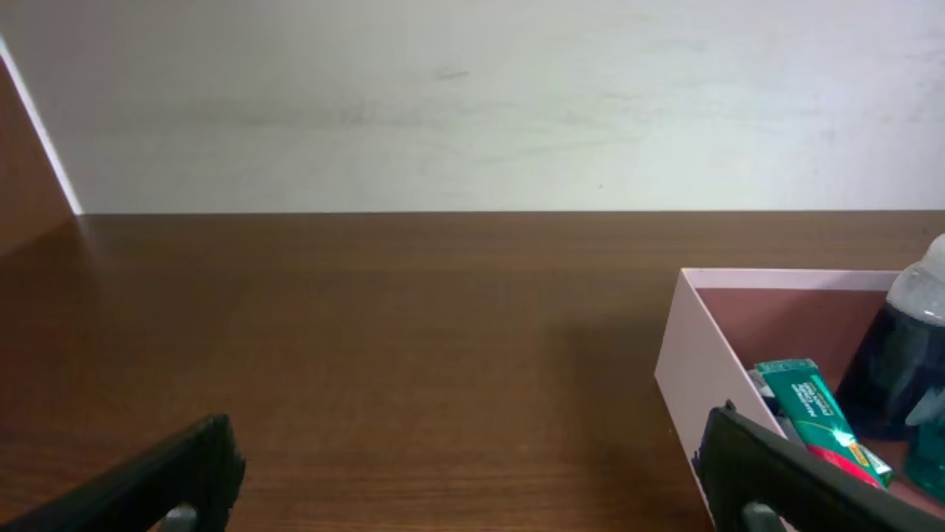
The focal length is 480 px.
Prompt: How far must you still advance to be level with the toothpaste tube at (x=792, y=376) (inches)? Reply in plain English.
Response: Depth-wise, along the approach, the toothpaste tube at (x=792, y=376) lies in front of the fingers by 5.8 inches.

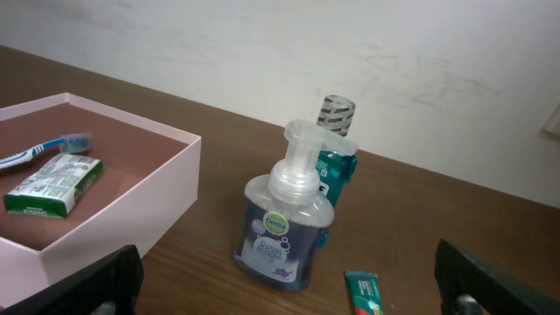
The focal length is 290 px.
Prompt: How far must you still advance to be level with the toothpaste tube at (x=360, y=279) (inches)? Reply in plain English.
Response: Depth-wise, along the approach, the toothpaste tube at (x=360, y=279) lies in front of the fingers by 5.8 inches.

